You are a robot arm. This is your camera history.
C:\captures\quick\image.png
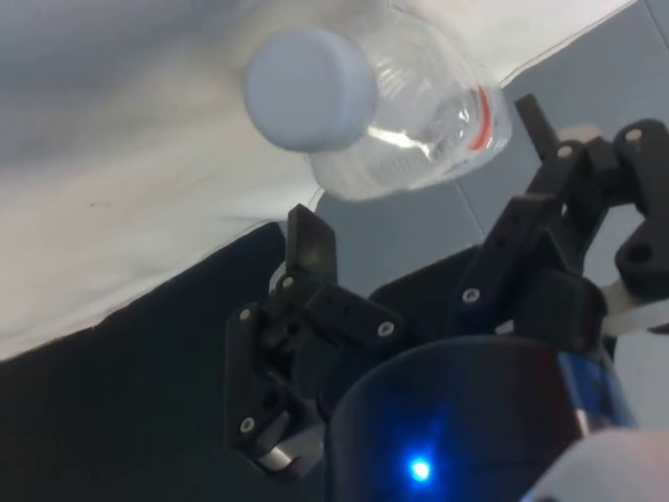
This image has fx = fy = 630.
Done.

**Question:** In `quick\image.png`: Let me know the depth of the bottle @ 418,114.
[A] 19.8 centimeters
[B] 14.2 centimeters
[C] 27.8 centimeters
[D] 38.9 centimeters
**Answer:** A

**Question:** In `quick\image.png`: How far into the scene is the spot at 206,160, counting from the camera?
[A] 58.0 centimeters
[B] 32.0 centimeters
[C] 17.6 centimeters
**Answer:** B

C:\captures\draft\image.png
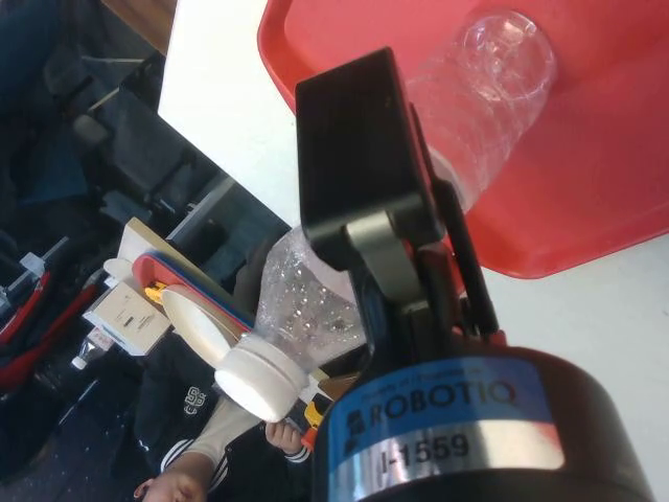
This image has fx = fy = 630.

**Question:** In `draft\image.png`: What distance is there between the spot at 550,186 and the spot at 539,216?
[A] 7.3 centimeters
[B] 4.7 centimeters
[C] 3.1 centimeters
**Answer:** C

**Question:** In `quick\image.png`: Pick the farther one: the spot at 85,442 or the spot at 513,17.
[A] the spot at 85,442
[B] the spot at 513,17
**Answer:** A

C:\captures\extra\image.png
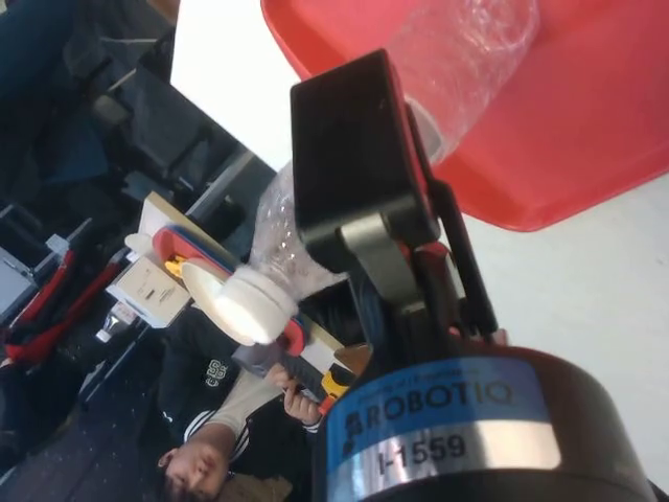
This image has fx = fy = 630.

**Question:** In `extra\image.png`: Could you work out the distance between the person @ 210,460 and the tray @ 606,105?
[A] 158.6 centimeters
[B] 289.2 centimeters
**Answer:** A

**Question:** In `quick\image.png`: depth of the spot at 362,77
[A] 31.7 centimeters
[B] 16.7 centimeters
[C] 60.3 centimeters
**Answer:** B

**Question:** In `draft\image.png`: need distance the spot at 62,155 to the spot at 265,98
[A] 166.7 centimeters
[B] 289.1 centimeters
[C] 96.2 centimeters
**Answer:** A

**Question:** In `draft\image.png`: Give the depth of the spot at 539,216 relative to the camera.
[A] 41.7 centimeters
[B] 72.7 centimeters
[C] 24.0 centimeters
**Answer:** A

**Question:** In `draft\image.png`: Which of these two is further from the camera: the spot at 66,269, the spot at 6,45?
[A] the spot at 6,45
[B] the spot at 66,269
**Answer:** B

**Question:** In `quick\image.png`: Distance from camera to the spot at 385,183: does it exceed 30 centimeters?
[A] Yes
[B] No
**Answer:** B

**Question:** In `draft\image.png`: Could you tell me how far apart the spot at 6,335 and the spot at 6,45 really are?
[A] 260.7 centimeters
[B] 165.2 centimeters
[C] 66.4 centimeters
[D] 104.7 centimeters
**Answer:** D

